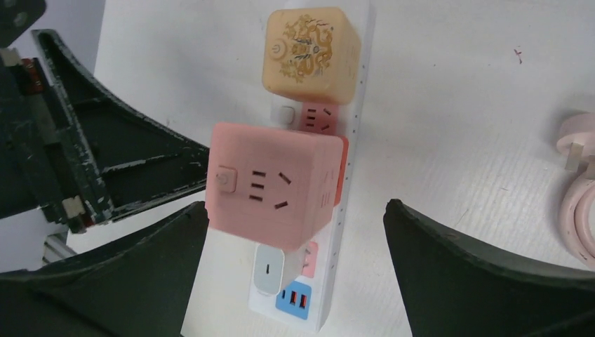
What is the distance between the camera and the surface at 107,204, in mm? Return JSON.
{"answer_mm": 152}
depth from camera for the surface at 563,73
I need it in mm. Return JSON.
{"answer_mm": 210}
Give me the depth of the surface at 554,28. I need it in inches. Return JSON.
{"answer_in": 8.3}
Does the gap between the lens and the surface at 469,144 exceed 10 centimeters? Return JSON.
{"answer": true}
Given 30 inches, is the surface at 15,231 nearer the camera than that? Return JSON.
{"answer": true}
